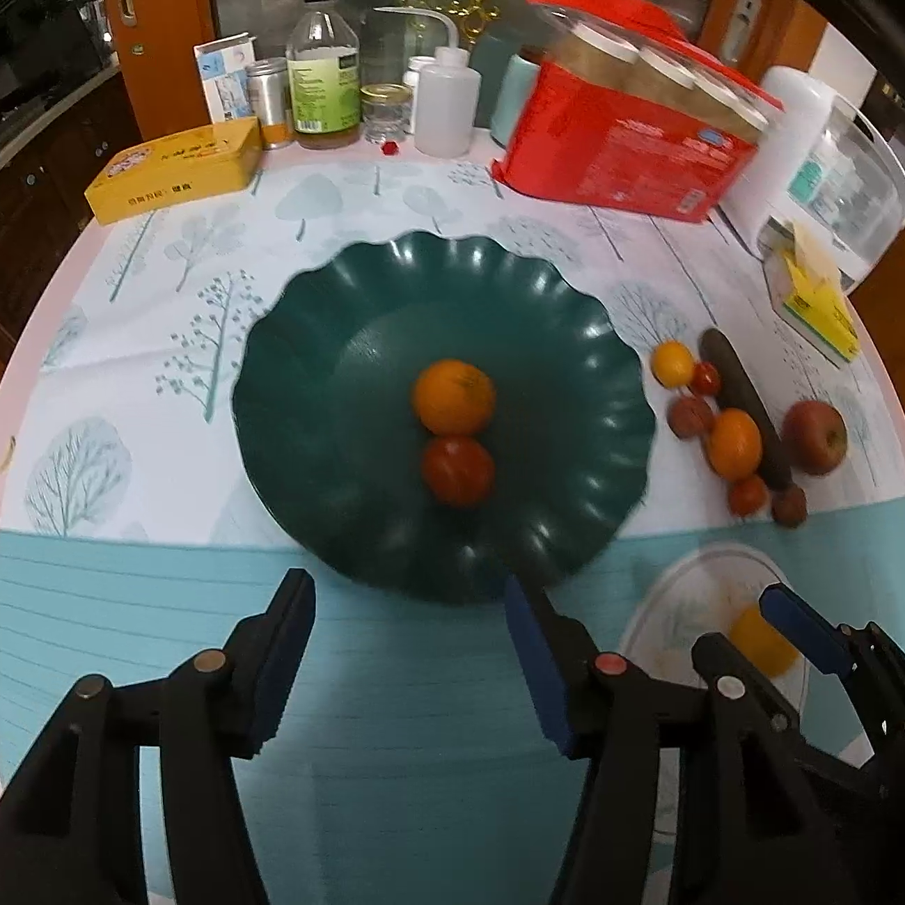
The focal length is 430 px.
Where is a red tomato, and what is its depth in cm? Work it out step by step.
Pixel: (457, 469)
Edges: (421, 471), (494, 471)
Apparent size = 494 - 421 = 73 px
Real size ≈ 3.6 cm
Distance = focal length · real size / apparent size = 430 · 3.6 / 73 = 21.2 cm
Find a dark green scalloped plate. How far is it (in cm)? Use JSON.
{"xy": [337, 431], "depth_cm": 23.5}
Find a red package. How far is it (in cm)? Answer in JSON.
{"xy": [623, 160], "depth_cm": 28.2}
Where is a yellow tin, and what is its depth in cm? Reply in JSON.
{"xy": [177, 170], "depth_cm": 29.5}
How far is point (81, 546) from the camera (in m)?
0.206
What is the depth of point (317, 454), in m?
0.225
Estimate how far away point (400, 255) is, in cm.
26.8
